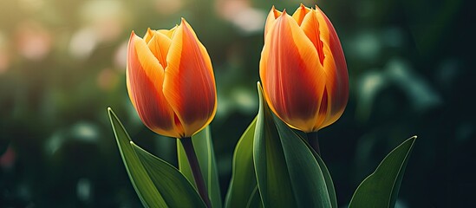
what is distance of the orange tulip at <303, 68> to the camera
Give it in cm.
The orange tulip at <303, 68> sits about 53.0 cm away.
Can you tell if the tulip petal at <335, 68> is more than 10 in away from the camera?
yes
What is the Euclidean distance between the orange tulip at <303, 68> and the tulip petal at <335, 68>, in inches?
0.7 in
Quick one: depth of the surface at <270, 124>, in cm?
About 56.3 cm.
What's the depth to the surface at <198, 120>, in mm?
About 557 mm.
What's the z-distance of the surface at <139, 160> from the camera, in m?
0.597 m from the camera.
